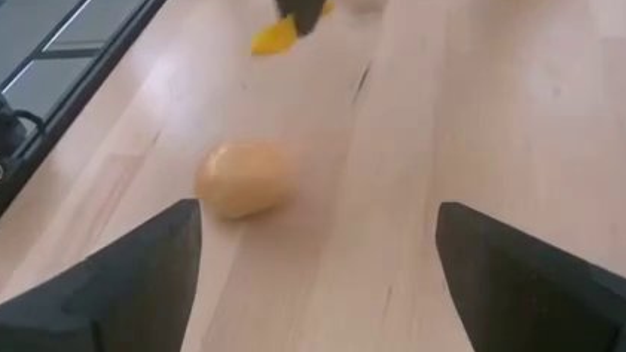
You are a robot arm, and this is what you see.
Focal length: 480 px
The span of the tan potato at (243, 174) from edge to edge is six centimetres.
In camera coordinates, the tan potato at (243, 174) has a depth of twenty-six centimetres.
